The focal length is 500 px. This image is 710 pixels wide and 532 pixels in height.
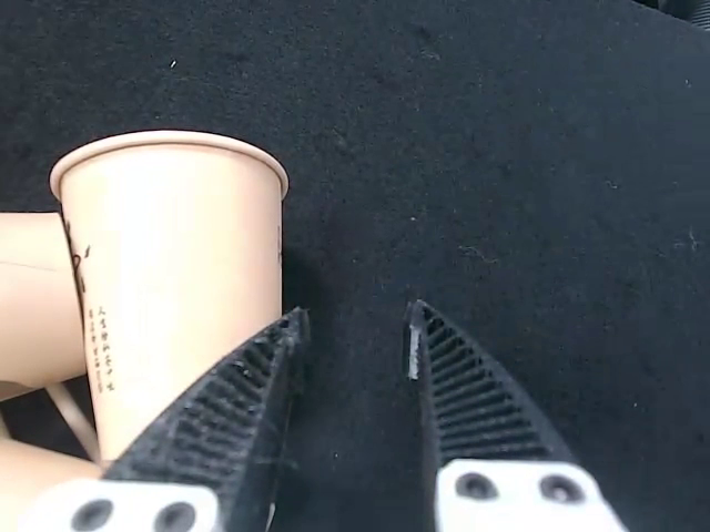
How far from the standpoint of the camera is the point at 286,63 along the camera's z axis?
244 mm

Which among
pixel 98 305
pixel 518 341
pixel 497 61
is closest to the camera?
pixel 98 305

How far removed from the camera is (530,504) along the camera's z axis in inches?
3.19

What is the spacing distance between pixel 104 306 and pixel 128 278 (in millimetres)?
11

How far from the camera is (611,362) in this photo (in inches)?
8.29

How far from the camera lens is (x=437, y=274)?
0.699 ft

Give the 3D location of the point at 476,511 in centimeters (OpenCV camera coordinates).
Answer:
(2.0, 4.0, 8.0)

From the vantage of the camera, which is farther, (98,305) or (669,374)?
(669,374)

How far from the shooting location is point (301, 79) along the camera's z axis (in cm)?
24.2

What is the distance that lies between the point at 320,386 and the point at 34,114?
16.8 cm

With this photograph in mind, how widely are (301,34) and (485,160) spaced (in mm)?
110

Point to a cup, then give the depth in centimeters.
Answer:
(166, 288), 14.2 centimeters

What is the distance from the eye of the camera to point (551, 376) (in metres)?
0.204

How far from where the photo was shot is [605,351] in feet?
0.695

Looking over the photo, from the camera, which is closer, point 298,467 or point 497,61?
point 298,467

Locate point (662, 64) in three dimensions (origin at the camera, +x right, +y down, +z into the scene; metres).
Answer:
(0.174, -0.108, 0.280)

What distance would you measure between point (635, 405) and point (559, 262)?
6.5cm

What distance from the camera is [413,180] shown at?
22.9 cm
